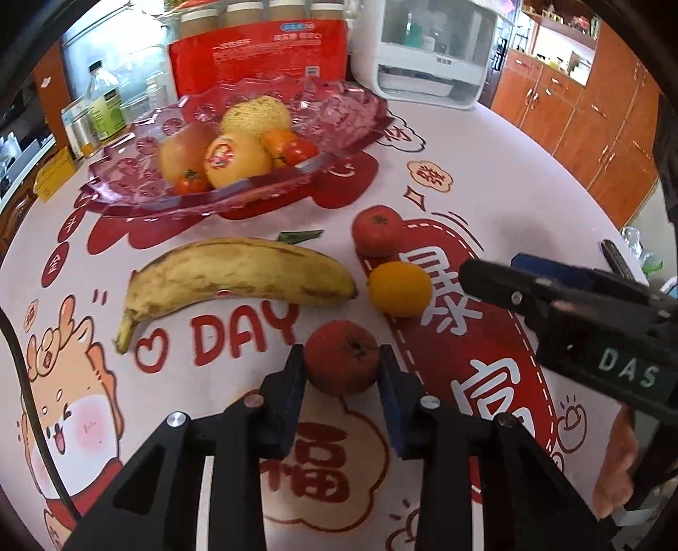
With x counting up from the image's left edge, would assigning the yellow fruit @ <401, 289>'s x to the banana @ <253, 268> by mistake give an x that is too small or too large?
too large
To shift the view from the yellow fruit @ <401, 289> toward the small orange @ <274, 140>, should the camera pan left or right?
left
